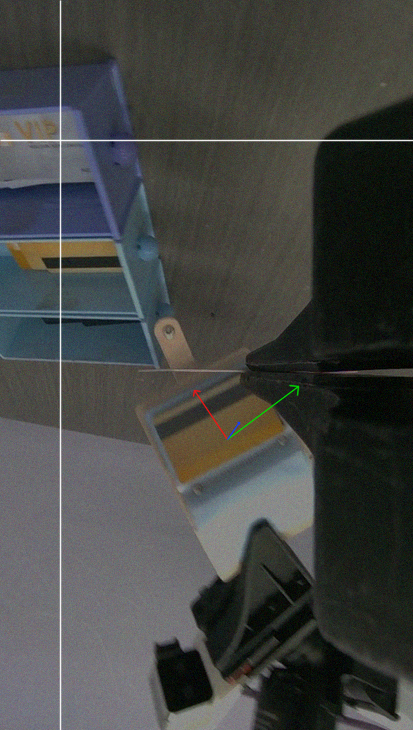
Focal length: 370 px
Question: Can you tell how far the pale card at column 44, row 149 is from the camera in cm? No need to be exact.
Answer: 24 centimetres.

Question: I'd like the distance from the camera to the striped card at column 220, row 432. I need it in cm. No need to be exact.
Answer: 28 centimetres.

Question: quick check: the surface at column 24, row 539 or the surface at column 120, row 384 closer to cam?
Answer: The surface at column 120, row 384.

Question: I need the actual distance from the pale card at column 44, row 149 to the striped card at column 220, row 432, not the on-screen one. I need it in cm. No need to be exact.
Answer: 23 centimetres.

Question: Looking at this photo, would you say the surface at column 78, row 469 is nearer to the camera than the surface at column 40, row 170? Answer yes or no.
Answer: No.

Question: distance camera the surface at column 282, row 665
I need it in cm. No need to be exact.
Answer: 33 centimetres.

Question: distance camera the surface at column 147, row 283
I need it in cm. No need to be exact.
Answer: 31 centimetres.

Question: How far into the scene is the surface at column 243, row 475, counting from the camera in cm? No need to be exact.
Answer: 27 centimetres.

